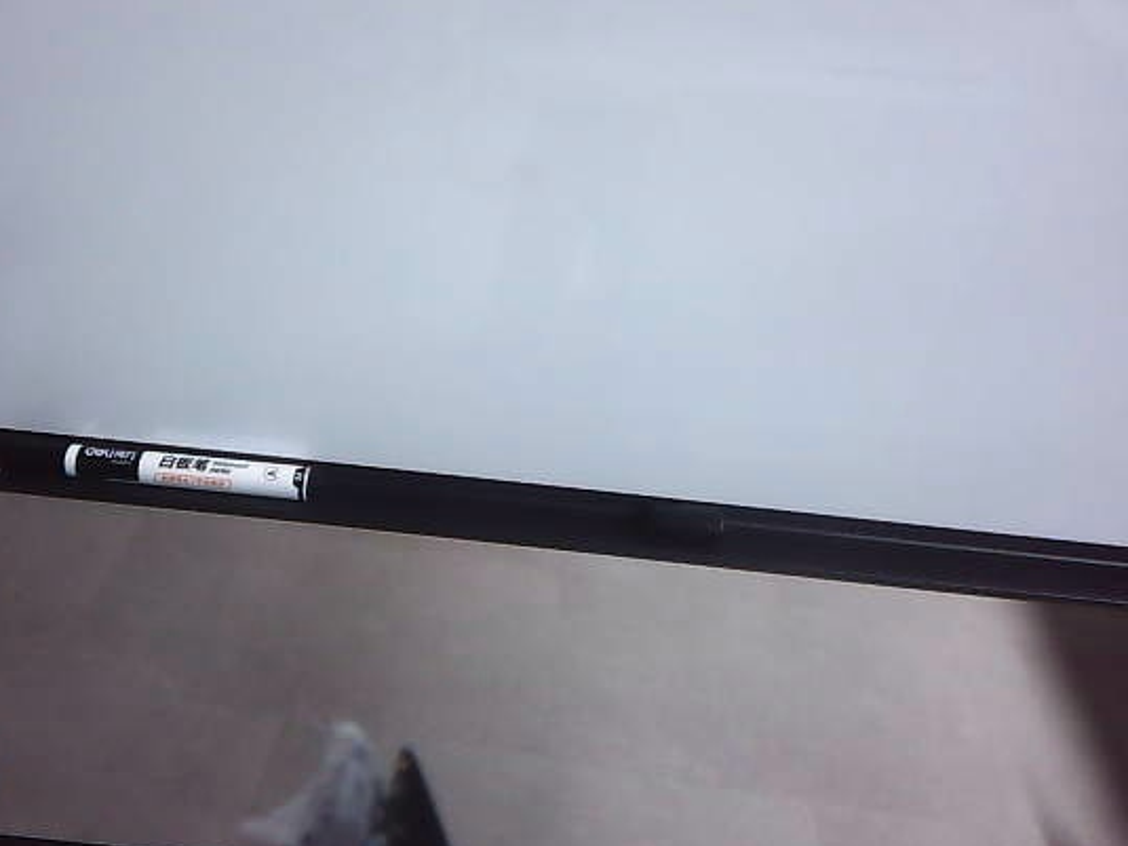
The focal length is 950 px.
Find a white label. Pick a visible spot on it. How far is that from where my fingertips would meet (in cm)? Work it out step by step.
Where the fingertips would meet: at (377, 787), depth ≈ 9.5 cm
White label: at (239, 475), depth ≈ 43.4 cm
Ahead = object depth - fingertip depth = 43.4 - 9.5 = 33.9 cm
Right of the fingertips ≈ -9.6 cm
Down from the fingertips ≈ -0.5 cm
Total distance = √(ahead² + right² + down²) = √(33.9² + (-9.6)² + (-0.5)²) = 35.2 cm
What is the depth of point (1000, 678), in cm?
128.5
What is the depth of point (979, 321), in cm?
37.9
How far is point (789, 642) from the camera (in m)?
1.32
